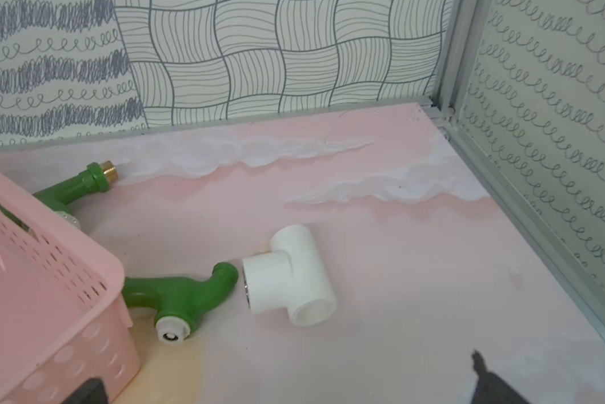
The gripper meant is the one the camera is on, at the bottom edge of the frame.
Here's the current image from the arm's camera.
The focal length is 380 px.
The green fitting at (179, 298) - right of the hand or not? Write 1 for yes and 0 for no.
0
Measure the sideways offset of the white fitting at (286, 277) from the jaws. No need to be exact.
2 mm left, approximately.
The white fitting at (286, 277): how far in front of the fingers, along the direction the hand points? No need to be exact.
Around 148 mm forward.
